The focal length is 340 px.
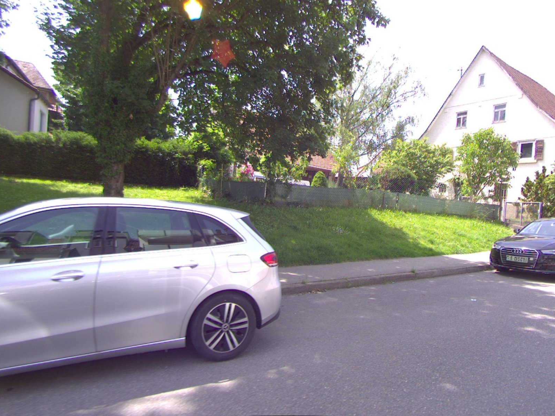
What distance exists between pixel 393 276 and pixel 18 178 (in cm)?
1449

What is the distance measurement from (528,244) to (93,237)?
907 centimetres

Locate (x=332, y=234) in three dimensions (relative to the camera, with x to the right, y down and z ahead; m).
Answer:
(1.63, 0.75, 10.00)

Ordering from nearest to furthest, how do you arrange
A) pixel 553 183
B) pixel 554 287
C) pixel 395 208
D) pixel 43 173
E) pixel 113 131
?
pixel 554 287 → pixel 113 131 → pixel 395 208 → pixel 43 173 → pixel 553 183

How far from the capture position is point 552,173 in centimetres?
1853

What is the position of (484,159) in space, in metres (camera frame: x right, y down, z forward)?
(10.33, -2.34, 16.73)

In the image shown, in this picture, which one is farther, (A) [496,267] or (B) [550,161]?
(B) [550,161]

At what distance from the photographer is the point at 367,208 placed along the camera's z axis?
12658 mm

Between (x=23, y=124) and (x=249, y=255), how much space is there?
20.7m

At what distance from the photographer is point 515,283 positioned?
6.99 m

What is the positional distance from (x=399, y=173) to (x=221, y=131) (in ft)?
28.8

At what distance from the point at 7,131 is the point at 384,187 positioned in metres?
16.4

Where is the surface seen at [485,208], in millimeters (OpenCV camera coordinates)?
(9757, 0, 15696)

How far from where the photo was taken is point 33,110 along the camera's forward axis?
1928 centimetres

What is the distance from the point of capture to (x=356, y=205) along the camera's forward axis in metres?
12.7

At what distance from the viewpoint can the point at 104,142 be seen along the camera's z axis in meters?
9.95

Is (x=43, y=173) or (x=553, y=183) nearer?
(x=43, y=173)

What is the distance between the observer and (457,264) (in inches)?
338

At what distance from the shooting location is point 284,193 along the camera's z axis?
12.0m

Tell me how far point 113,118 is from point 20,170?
27.7 ft

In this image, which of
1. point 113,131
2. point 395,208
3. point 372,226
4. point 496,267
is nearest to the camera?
point 496,267

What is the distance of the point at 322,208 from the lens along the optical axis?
39.0 ft
